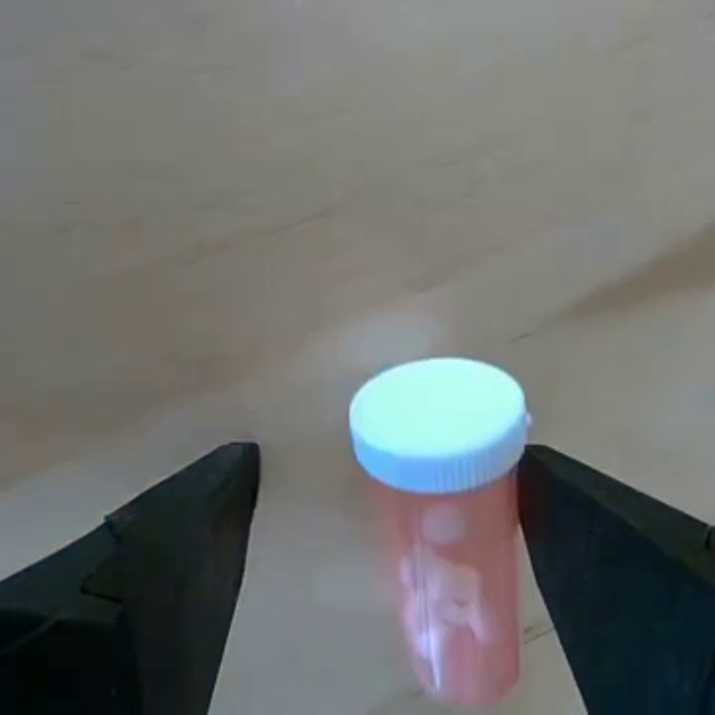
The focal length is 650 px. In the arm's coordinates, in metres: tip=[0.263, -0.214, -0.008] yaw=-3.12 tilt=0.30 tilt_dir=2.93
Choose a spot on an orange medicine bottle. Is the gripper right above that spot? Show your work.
Orange medicine bottle: pixel (439, 521)
Spot straight below the gripper: (397, 475)
Error right in the image ≈ 0.007 m
Error up in the image ≈ -0.008 m
Image right, in the arm's axes = (cos(yaw), sin(yaw)) = (cos(-3.12), sin(-3.12)) = (-1.000, -0.022)
Image up, in the arm's axes = (-sin(yaw), cos(yaw)) = (0.022, -1.000)
Move = error right × image right + error up × image up = 0.007 × (-1.000, -0.022) + (-0.008) × (0.022, -1.000) = (-0.007, 0.008) m
Goal = tip + move = (0.263, -0.214) + (-0.007, 0.008) = (0.256, -0.206) m
Length of the move = √((-0.007)² + 0.008²) = 0.011 m
Lined up (within 0.02 m)? 0.011 < 0.02, so yes
